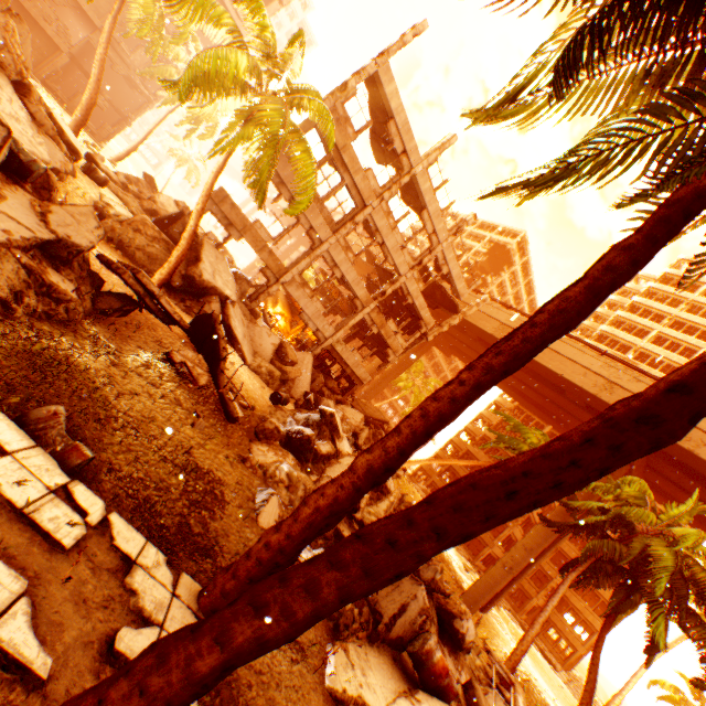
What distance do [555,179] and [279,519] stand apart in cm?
739

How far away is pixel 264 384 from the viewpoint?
15203mm

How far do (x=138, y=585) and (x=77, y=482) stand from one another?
4.75 ft

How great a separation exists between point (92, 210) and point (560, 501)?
989 inches

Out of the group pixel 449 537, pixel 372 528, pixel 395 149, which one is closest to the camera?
pixel 449 537

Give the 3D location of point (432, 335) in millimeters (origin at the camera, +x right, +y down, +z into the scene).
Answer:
(5958, -1274, 26297)

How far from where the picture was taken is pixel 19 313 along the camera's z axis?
19.8ft

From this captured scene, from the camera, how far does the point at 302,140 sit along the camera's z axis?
1071 cm

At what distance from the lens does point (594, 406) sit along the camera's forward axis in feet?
89.1

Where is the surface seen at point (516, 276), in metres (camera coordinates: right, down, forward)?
(30.51, -14.28, 65.75)

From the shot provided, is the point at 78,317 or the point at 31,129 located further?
the point at 31,129

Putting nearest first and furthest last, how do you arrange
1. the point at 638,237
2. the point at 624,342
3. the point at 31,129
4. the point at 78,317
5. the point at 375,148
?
the point at 638,237 → the point at 78,317 → the point at 31,129 → the point at 375,148 → the point at 624,342

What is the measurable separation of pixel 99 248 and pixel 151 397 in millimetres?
7156

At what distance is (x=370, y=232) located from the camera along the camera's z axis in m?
21.7

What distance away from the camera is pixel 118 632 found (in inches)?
115

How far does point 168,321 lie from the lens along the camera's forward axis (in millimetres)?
9398

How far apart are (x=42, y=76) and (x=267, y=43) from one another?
29.0m

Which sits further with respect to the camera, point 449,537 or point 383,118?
point 383,118

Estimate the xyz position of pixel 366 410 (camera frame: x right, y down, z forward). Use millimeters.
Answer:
(1061, 4458, 27172)

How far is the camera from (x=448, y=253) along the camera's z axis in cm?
2269

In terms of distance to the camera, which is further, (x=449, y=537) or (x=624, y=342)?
(x=624, y=342)

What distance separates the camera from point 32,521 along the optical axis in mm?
3148

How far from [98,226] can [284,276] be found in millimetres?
10269
